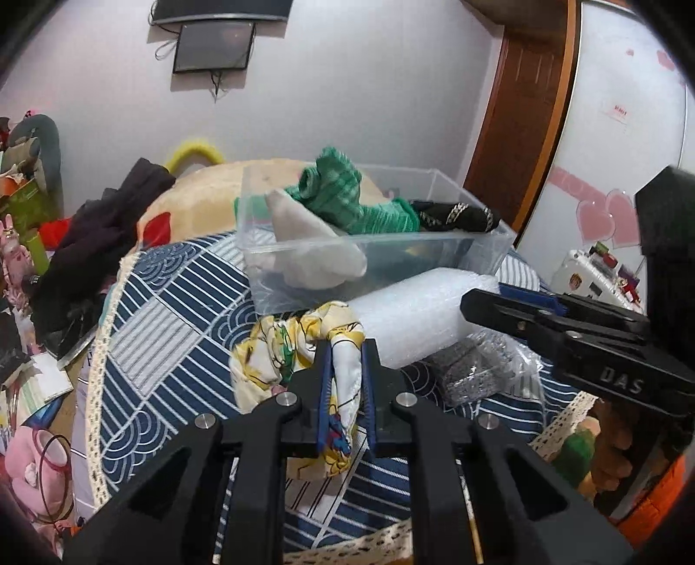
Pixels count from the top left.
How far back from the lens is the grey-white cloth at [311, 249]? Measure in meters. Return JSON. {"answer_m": 0.180}
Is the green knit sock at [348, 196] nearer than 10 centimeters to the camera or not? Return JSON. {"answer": false}
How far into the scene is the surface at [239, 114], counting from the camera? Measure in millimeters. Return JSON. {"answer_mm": 1165}
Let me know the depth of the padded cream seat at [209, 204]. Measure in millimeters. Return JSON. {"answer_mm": 497}
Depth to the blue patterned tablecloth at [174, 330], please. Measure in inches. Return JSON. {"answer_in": 7.3}
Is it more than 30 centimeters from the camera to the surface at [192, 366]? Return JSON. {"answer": false}
